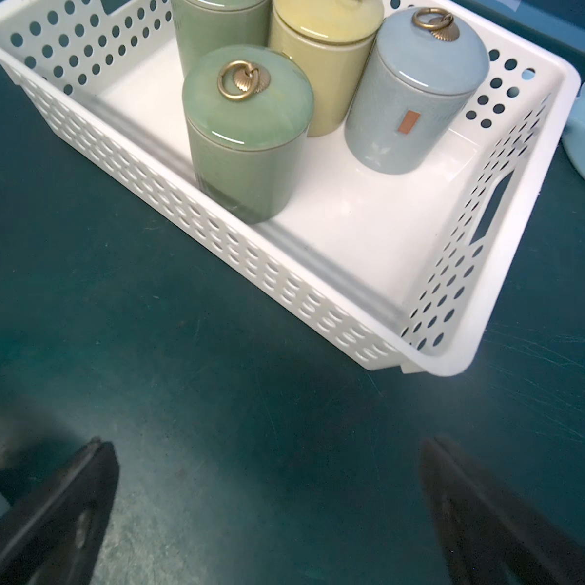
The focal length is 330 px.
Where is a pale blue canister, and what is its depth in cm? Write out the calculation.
Pixel: (429, 62)
Endpoints: (369, 58), (451, 121)
Span in the image = √((451 − 369)² + (121 − 58)²) = 103 px
Actual span ≈ 7.3 cm
Distance from the camera = focal length × actual span / span in the image = 330 × 7.3 / 103 = 23.4 cm
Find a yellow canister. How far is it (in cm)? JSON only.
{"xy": [322, 33], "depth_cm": 22.5}
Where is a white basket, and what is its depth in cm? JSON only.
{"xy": [380, 257], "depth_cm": 27.3}
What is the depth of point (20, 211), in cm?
25.3
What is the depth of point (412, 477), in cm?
21.5
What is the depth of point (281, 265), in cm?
18.6
